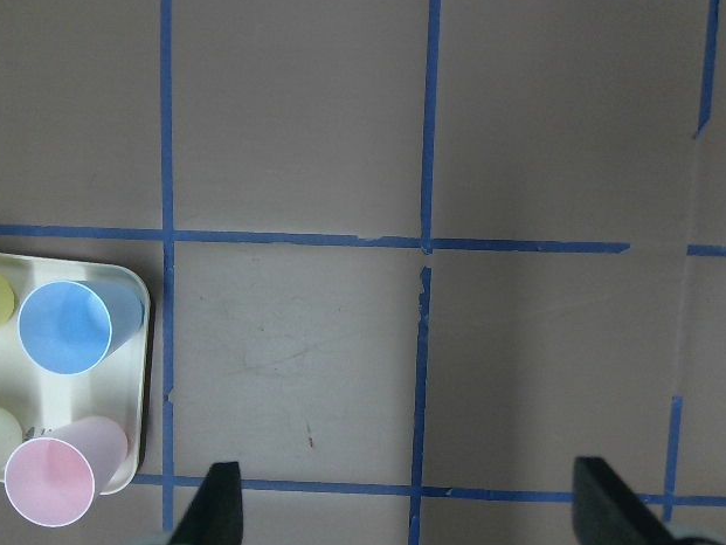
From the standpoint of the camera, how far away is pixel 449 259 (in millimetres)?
499

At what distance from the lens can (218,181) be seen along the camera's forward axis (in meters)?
0.498

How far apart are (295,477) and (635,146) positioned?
0.440 metres

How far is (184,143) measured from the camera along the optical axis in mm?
495

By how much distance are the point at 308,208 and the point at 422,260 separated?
4.55 inches

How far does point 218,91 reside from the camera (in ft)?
1.609

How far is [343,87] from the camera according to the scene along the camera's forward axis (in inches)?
19.19

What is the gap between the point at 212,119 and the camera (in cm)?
49.3

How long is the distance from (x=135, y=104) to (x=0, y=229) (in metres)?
0.175

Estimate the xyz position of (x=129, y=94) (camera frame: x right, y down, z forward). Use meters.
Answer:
(-0.212, -0.162, 0.492)

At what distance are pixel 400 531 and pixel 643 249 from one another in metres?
0.351

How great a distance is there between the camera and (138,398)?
1.684ft

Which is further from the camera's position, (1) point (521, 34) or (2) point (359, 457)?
(2) point (359, 457)

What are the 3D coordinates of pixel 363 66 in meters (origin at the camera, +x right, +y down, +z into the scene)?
(0.000, -0.184, 0.485)

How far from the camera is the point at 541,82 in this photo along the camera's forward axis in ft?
1.584

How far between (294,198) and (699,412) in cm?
42.9

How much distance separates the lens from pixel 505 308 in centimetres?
50.2

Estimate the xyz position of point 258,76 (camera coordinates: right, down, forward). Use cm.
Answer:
(-9.3, -17.6, 48.8)

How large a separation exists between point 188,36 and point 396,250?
0.268m

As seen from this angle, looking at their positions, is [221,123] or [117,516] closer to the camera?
[221,123]
